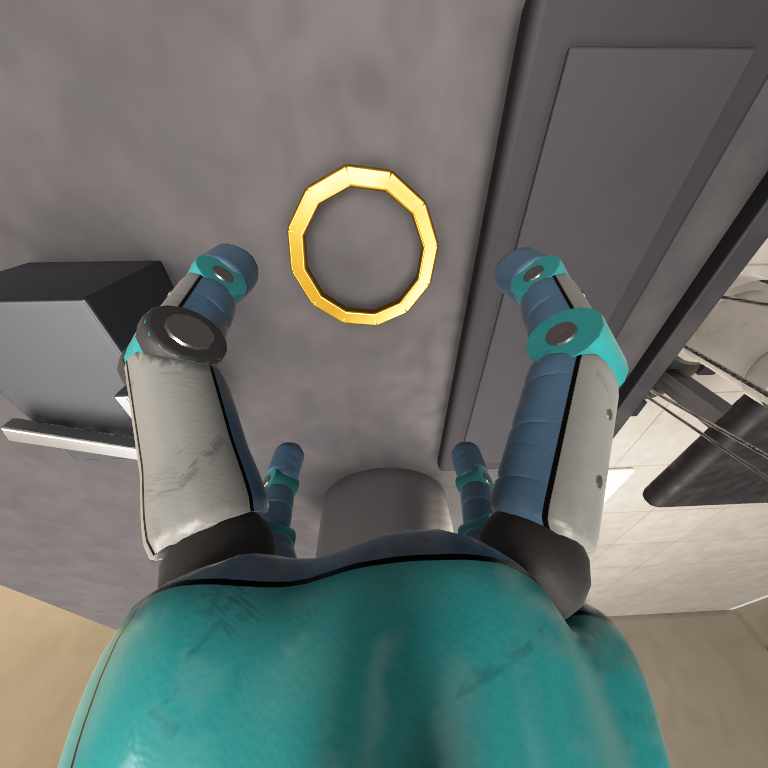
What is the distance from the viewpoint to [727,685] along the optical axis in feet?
12.126

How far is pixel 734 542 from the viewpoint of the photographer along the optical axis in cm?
260.8

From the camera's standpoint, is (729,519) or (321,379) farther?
(729,519)

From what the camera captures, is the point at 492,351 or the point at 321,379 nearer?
the point at 492,351

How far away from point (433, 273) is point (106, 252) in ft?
0.747

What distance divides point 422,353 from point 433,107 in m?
0.160

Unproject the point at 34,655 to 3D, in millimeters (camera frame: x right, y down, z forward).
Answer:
(-1927, 1497, 1561)

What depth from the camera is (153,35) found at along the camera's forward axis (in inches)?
5.35

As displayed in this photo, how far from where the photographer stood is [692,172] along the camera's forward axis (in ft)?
0.539

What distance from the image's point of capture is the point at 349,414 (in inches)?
11.84

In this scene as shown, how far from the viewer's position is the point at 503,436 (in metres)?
0.302

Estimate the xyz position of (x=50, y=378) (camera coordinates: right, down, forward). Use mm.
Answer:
(-203, -3, 173)

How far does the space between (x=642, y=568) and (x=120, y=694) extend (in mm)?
4422

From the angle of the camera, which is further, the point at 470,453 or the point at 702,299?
the point at 702,299

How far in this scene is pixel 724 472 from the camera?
0.839 metres

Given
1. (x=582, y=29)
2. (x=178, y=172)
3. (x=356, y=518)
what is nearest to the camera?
(x=582, y=29)

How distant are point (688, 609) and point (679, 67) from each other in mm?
6912

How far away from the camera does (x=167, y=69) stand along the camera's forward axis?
143mm

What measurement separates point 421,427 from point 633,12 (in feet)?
0.971

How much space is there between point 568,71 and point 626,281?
13.1 centimetres

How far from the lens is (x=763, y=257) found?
0.974 meters

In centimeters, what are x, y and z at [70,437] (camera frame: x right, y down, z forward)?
(-20.6, 3.5, 18.6)

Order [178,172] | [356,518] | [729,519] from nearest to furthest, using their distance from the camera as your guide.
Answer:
[178,172], [356,518], [729,519]
